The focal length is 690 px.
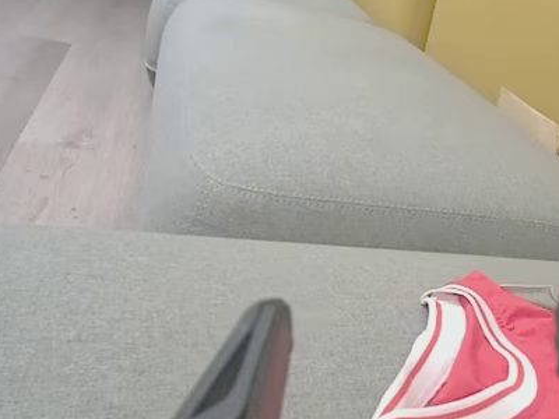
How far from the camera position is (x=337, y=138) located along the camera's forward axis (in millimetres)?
768

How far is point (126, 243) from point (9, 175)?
1.02 metres

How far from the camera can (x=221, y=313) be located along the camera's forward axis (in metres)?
0.38

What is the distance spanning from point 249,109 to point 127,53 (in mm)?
1676

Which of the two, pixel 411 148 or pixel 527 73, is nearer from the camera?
pixel 411 148

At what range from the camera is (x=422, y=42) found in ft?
5.78

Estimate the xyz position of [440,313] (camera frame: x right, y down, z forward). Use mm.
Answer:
(90, 59, 374)

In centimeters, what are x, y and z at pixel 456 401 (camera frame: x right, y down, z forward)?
(8.0, 8.7, 29.7)

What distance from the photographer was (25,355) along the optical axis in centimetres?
32.6

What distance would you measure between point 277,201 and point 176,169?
0.12 m

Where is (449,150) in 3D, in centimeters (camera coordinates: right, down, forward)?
(20.1, -7.1, 79.9)

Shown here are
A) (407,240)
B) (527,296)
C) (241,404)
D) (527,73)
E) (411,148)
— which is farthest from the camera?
(527,73)

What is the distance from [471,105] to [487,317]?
0.76 meters

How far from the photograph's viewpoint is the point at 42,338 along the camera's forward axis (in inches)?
13.35

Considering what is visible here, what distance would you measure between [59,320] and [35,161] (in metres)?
1.19

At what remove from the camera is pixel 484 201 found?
73.0 cm

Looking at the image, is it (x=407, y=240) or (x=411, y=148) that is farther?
(x=411, y=148)

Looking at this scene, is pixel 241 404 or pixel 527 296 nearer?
pixel 241 404

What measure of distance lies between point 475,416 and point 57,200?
1.15 metres

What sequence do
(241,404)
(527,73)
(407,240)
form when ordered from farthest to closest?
(527,73), (407,240), (241,404)

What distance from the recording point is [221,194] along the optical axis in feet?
2.24

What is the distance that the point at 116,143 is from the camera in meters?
1.65

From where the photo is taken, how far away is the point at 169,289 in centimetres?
39.6
